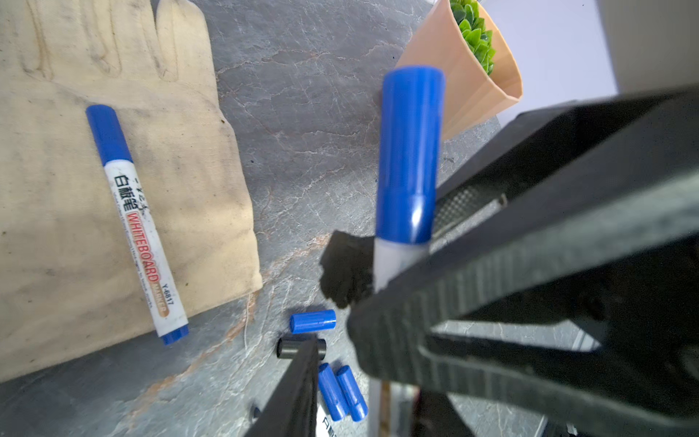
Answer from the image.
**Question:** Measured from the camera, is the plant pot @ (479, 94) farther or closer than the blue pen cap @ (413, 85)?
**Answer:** Farther

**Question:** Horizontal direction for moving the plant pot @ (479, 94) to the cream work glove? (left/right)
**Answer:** Left

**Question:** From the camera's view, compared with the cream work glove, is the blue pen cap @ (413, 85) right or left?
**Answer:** Right

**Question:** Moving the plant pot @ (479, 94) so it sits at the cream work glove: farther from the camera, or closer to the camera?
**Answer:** Closer

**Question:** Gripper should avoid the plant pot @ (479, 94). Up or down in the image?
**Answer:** Down

